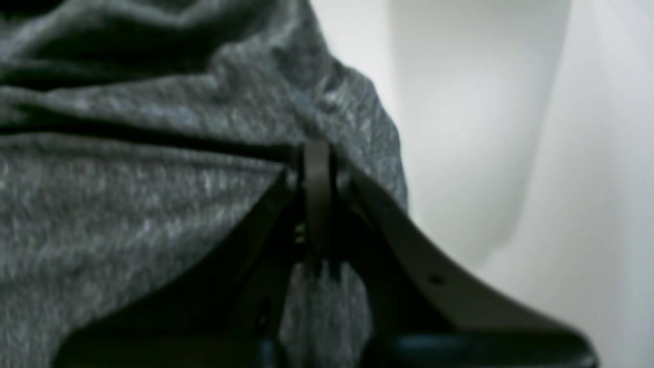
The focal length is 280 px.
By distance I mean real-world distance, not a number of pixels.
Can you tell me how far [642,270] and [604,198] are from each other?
54 mm

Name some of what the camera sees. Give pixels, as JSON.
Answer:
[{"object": "t-shirt", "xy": [127, 204]}]

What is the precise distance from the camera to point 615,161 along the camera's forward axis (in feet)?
0.59

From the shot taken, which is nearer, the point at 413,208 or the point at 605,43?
the point at 413,208

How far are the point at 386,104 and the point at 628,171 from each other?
183mm

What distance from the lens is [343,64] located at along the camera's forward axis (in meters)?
0.12

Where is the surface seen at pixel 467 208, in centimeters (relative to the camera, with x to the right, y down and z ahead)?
(6.9, 1.2, 13.8)

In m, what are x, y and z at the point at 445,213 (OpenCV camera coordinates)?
(0.056, 0.014, 0.134)

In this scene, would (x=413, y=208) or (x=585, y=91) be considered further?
(x=585, y=91)

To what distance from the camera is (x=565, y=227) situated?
0.516 ft

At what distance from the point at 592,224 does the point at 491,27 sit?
0.13 m

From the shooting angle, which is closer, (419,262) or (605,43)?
(419,262)

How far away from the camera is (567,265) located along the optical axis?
15.4 centimetres

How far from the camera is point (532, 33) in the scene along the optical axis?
172 millimetres

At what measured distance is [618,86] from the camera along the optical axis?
0.637 ft

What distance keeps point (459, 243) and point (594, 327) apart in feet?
0.34

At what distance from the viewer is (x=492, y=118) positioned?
0.15 meters

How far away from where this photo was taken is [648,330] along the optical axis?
0.549 feet
